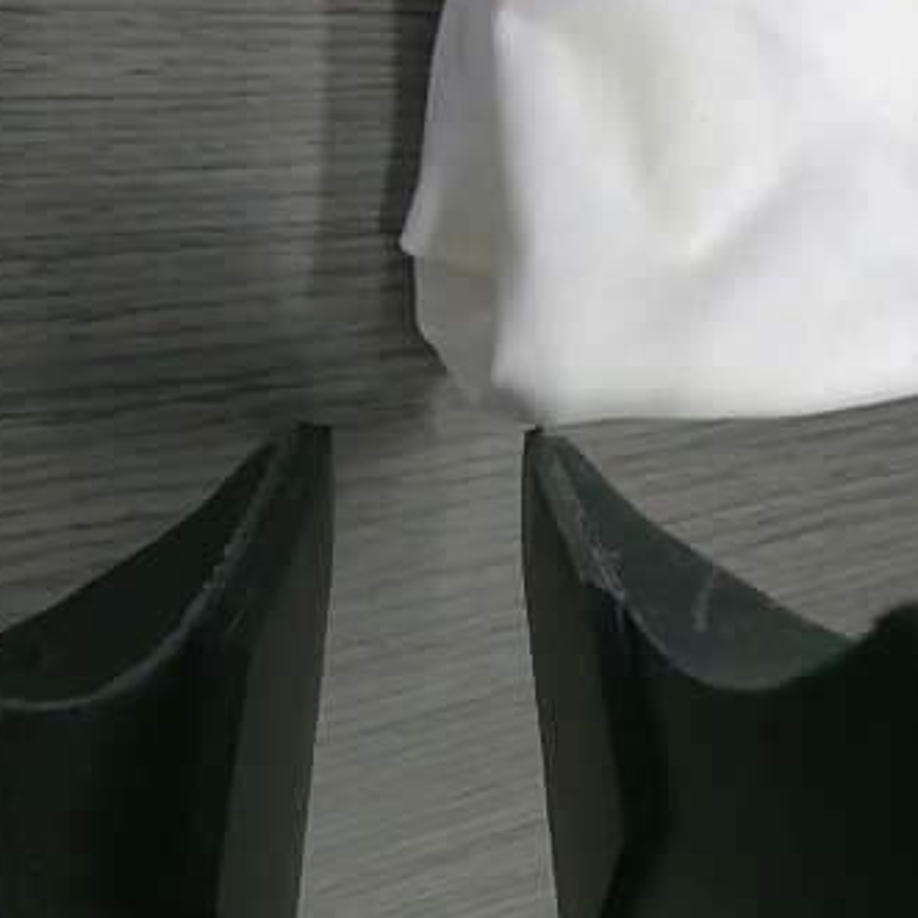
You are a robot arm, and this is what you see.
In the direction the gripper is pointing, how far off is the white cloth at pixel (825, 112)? Around 0.041 meters.
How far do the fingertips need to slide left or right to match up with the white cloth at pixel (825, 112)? 0.057 meters right.
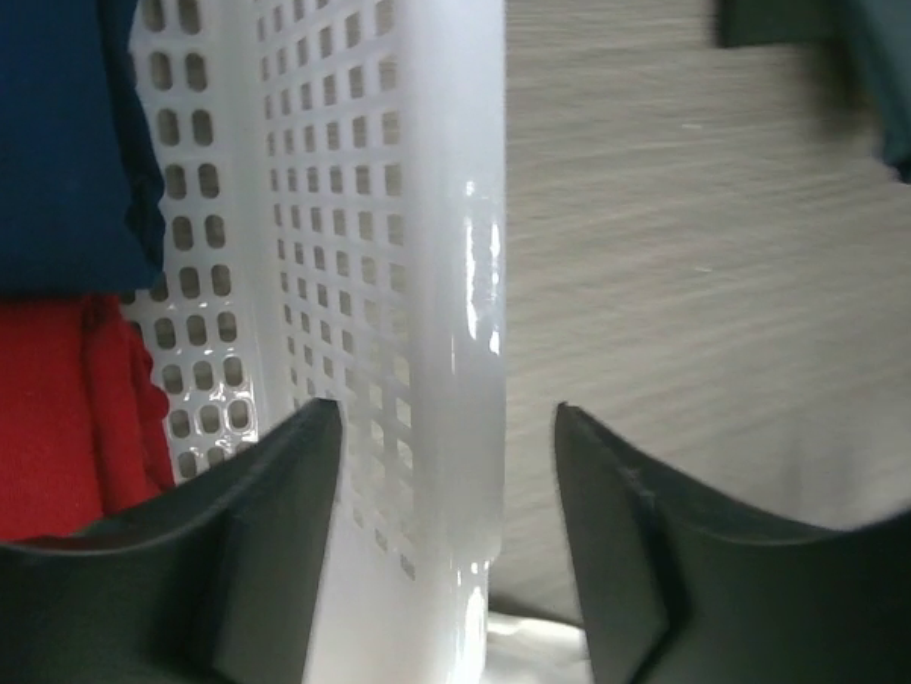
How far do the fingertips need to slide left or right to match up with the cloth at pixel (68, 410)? 0.092 meters left.
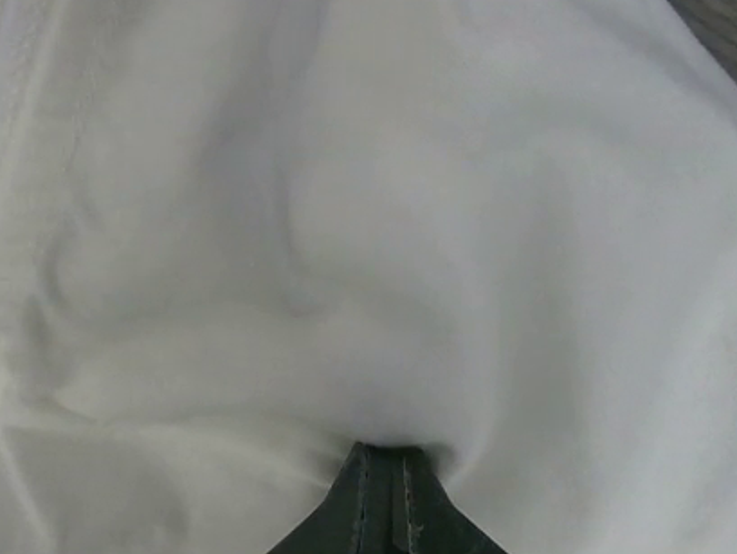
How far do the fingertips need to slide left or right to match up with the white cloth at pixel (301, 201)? 0.016 meters left.
